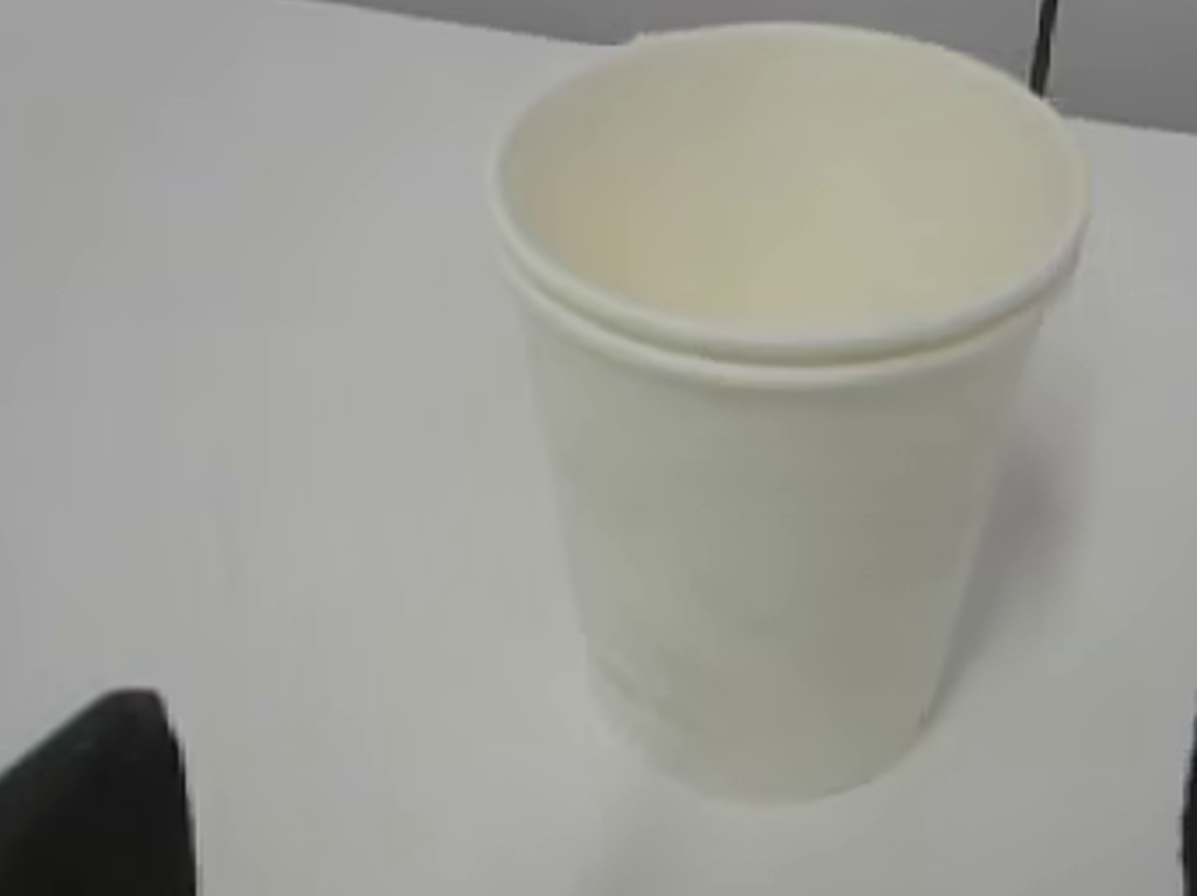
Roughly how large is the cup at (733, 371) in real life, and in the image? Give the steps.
Real size ≈ 10.2 cm
Endpoints: (619, 728), (843, 28)
Size in the image = √((843 - 619)² + (728 - 28)²) = 735 px
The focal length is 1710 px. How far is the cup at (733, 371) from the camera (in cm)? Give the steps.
Distance from the camera = focal length · real size / size in the image = 1710 · 10.2 / 735 = 23.7 cm
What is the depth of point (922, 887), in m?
0.229
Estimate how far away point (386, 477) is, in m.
0.297
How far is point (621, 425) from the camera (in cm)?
19.8
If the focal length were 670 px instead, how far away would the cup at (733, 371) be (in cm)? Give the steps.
Distance from the camera = focal length · real size / size in the image = 670 · 10.2 / 735 = 9.3 cm
